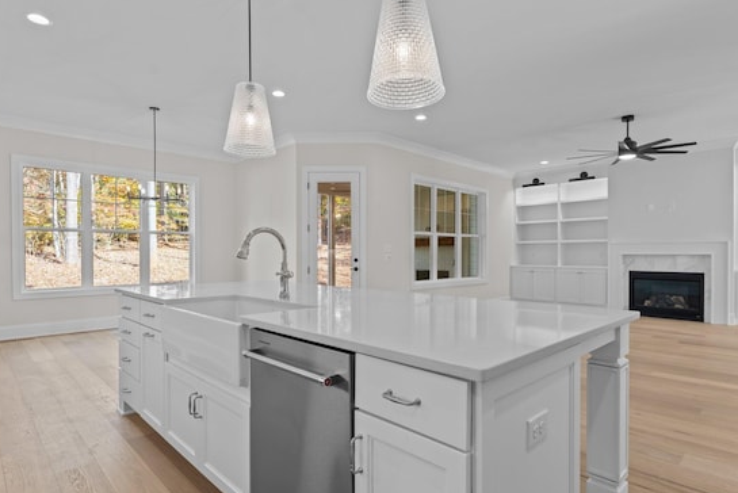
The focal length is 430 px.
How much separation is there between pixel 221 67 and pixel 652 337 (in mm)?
5646

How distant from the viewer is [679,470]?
213 cm

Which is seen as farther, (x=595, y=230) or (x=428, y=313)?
(x=595, y=230)

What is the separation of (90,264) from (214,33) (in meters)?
4.11

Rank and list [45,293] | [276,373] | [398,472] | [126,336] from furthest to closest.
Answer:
[45,293], [126,336], [276,373], [398,472]

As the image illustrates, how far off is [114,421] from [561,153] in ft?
22.6

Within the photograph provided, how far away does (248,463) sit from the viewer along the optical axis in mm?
1643

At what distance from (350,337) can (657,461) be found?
202 centimetres

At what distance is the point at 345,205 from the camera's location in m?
5.76

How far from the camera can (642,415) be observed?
9.19 ft

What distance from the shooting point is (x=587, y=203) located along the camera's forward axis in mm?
8030

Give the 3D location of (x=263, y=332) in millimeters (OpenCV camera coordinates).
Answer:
(-389, 316, 1570)

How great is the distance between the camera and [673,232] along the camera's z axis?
263 inches

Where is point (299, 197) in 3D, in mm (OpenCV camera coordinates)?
(-922, -658, 5674)

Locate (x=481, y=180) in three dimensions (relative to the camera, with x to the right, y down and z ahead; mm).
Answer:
(2041, -1194, 7742)

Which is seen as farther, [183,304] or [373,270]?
[373,270]

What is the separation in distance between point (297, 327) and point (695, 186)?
7349 mm

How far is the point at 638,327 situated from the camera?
19.6ft

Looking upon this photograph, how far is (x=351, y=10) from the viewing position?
277 centimetres

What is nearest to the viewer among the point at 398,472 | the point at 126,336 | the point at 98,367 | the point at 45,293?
the point at 398,472

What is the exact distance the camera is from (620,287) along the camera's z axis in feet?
23.4

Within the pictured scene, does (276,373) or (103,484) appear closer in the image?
(276,373)

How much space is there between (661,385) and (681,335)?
2.58m
